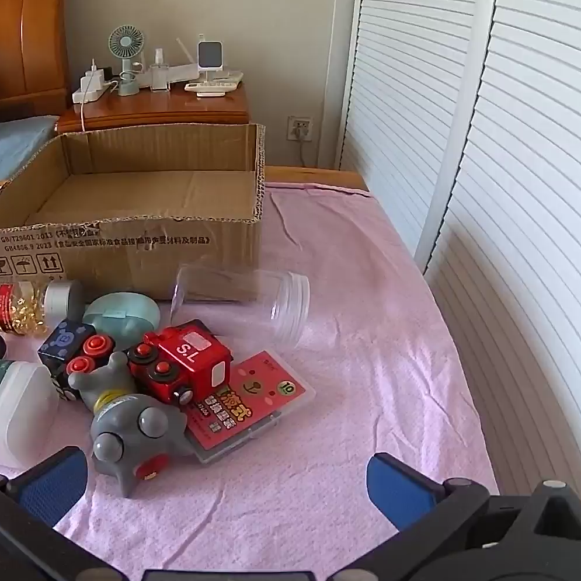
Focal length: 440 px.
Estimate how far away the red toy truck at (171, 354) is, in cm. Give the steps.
Physical size ≈ 5.5 cm
Endpoints: (149, 332), (211, 393)
Apparent size = √((211 - 149)² + (393 - 332)²) = 87 px
Distance = focal length × physical size / apparent size = 440 × 5.5 / 87 = 27.8 cm
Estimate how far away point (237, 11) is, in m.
1.001
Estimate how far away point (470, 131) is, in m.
0.512
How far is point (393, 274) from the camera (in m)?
0.367
